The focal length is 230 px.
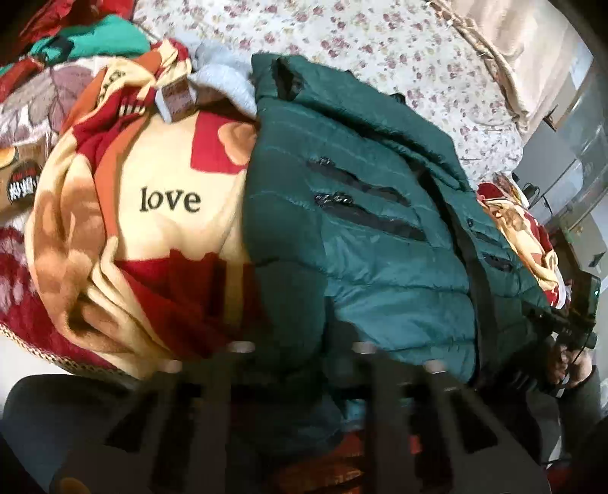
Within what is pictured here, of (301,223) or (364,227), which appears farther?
(364,227)

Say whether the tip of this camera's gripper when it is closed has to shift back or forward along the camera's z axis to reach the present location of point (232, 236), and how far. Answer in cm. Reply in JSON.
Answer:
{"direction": "forward", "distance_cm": 2.5}

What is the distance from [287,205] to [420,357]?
5.33 inches

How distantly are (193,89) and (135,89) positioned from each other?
7.6 centimetres

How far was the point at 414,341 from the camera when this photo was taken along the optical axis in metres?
0.140

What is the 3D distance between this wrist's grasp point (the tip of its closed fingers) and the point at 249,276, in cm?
4.0

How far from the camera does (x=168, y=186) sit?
15.9 cm

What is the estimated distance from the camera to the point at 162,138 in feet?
0.624

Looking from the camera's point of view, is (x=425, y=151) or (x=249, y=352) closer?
(x=249, y=352)

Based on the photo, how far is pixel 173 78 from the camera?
0.870 feet

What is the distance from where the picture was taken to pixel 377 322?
0.137 meters

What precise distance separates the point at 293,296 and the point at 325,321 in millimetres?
18

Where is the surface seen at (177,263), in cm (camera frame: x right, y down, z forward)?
(-7.2, 0.8, 12.3)

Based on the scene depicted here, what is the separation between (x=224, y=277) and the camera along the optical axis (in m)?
0.138

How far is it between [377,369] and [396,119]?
328 mm

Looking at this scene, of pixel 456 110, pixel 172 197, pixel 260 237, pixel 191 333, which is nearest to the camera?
pixel 191 333

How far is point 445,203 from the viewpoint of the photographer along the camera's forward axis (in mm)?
267

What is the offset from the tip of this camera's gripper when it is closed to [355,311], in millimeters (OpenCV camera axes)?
(32, 2, 3)

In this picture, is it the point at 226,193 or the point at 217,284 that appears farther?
the point at 226,193

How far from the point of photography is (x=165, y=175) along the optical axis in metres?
0.164

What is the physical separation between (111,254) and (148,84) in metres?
0.228

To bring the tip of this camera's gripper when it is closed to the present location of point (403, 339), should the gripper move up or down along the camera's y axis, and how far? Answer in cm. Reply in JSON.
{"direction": "down", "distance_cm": 2.6}

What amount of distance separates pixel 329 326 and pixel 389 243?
0.332 ft

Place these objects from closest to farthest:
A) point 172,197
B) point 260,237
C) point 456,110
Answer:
point 260,237, point 172,197, point 456,110

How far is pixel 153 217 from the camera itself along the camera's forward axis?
14.3 cm

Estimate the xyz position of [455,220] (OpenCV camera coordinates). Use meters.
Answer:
(0.197, -0.037, 0.252)

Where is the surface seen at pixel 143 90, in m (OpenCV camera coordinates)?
(-0.184, -0.185, 0.179)
